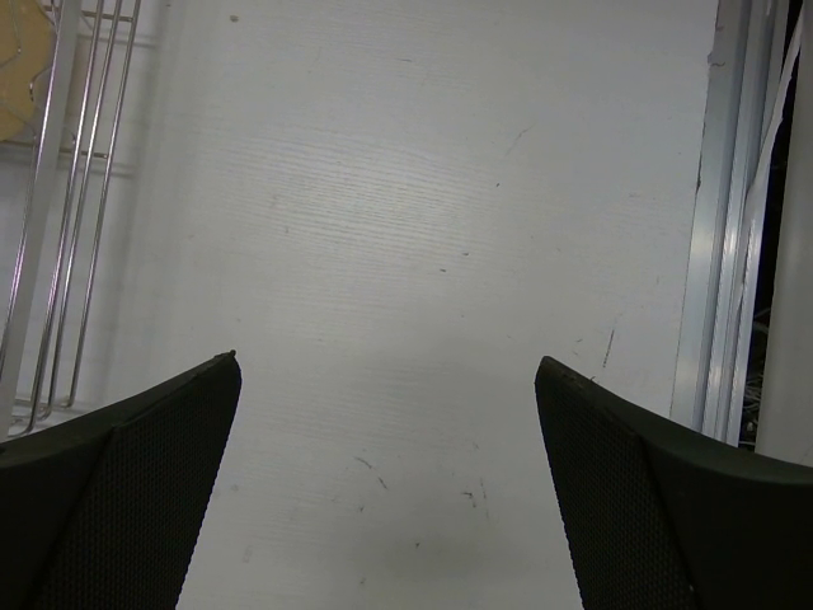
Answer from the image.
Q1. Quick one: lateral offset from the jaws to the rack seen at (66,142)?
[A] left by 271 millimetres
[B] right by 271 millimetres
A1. [A] left by 271 millimetres

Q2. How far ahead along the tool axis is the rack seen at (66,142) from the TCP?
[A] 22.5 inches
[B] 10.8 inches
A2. [B] 10.8 inches

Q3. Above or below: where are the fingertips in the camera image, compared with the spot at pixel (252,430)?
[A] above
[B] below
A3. [A] above

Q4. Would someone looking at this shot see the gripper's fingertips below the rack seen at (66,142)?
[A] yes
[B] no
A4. [A] yes

